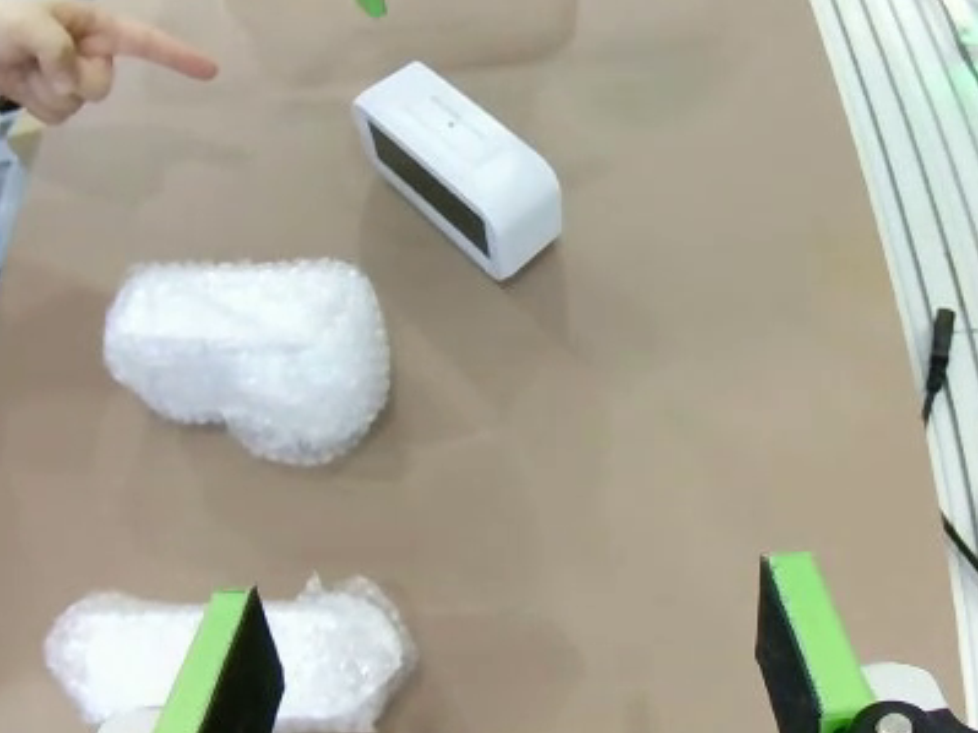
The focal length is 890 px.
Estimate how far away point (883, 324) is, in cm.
48.7
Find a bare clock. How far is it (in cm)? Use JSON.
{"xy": [454, 167], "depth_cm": 47.4}
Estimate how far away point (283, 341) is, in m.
0.427
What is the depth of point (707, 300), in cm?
50.5
